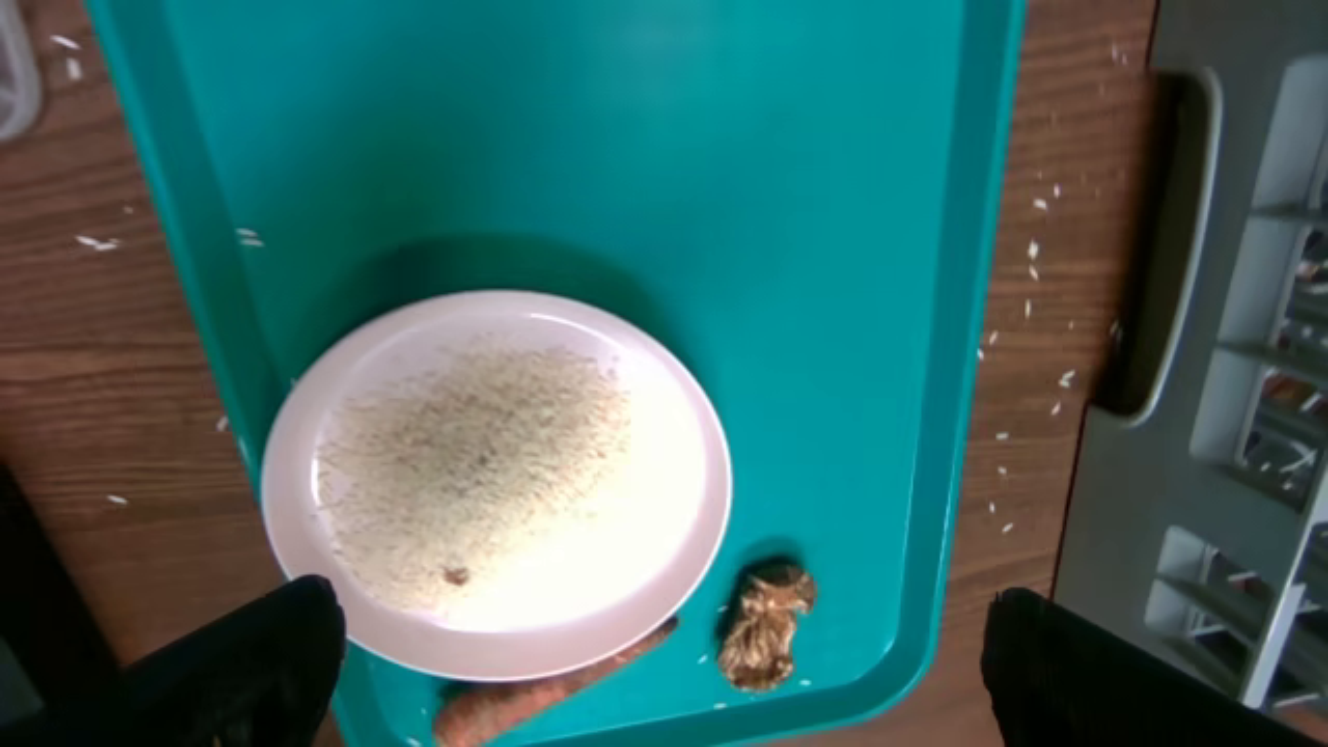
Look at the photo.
(1) Determine the physical width of the plate. Report lengths in cm. Answer in JSON.
Solution: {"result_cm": 18.6}
(2) What's the camera's distance to the plate, in cm? Answer in JSON.
Solution: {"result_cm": 32.0}
